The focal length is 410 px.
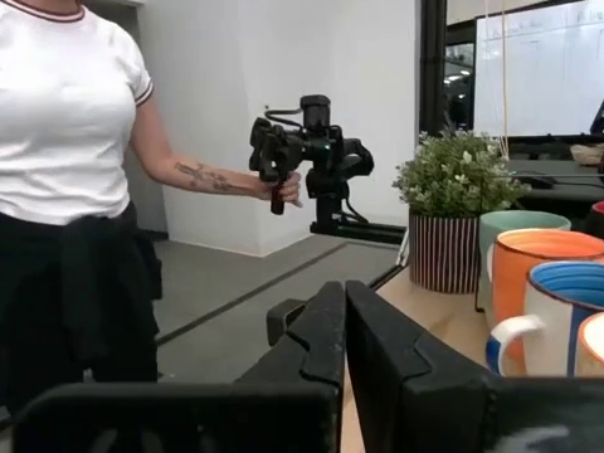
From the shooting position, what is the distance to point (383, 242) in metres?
0.895

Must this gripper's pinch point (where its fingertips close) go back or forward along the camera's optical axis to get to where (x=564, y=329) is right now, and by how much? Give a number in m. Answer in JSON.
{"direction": "forward", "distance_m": 0.136}

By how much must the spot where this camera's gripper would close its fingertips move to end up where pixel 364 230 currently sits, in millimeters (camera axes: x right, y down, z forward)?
(128, -9, 807)

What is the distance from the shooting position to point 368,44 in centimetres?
298.0

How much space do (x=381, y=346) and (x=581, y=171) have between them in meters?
1.256

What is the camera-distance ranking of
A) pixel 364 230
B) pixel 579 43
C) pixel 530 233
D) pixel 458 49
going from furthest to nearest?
pixel 458 49 > pixel 579 43 > pixel 364 230 > pixel 530 233

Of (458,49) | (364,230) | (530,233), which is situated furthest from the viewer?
(458,49)

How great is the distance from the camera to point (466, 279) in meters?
0.591

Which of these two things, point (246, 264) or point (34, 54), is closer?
point (34, 54)

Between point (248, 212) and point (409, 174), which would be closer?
point (409, 174)

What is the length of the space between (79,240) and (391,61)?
2.723 metres

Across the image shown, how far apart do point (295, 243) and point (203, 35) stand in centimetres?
177.8

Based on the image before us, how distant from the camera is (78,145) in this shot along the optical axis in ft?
2.270

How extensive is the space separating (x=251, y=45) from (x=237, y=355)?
6.671 feet

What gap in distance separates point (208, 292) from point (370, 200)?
56.72 inches

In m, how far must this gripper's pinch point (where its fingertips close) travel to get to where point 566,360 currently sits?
0.215

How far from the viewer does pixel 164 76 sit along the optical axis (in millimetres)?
3246

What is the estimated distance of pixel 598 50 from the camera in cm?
270.5

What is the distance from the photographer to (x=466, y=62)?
3.237 metres

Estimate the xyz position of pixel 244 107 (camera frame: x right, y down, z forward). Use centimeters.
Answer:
(-40.6, -84.6, 292.5)

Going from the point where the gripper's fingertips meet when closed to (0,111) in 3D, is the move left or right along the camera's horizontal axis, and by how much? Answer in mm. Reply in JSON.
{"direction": "left", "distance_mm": 459}

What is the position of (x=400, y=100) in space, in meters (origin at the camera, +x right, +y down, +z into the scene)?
(0.713, -0.911, 2.949)

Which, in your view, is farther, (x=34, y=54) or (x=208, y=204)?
(x=208, y=204)

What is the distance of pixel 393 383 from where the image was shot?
6.5cm

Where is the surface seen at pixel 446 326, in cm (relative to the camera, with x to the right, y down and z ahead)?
(18.1, 12.6, 51.2)

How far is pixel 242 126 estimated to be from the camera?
298.7 cm

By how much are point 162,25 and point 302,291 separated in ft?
7.468
